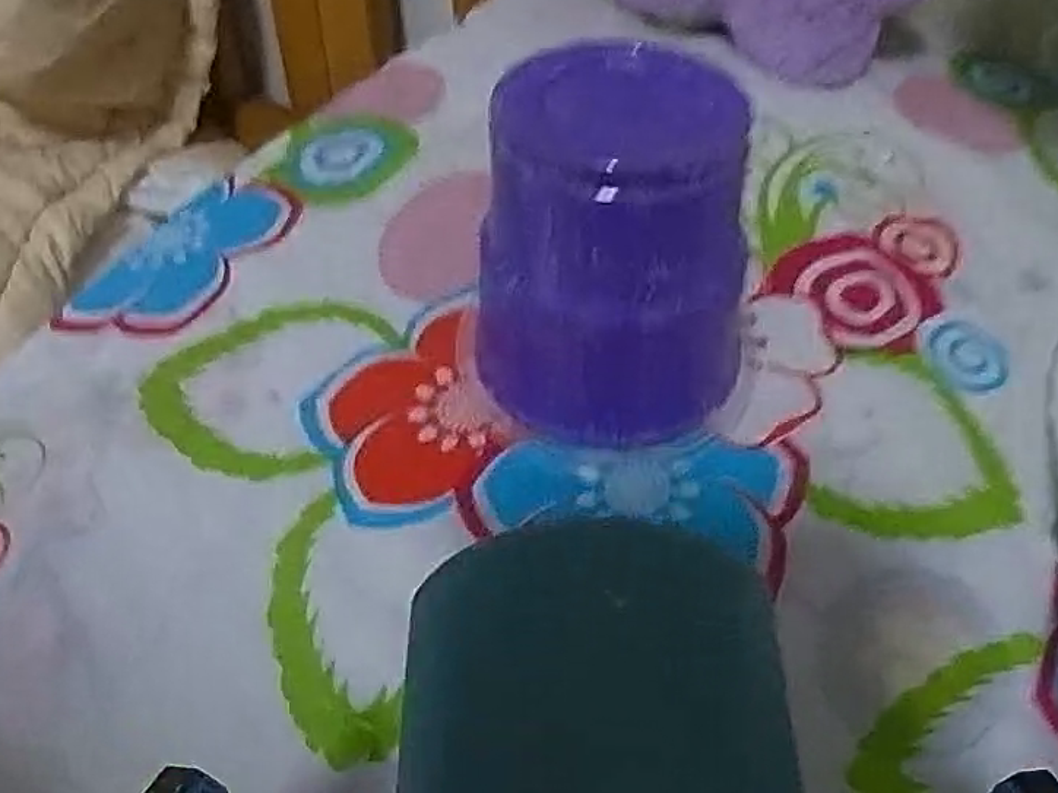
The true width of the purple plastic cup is six centimetres.
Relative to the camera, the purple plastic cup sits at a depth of eighteen centimetres.
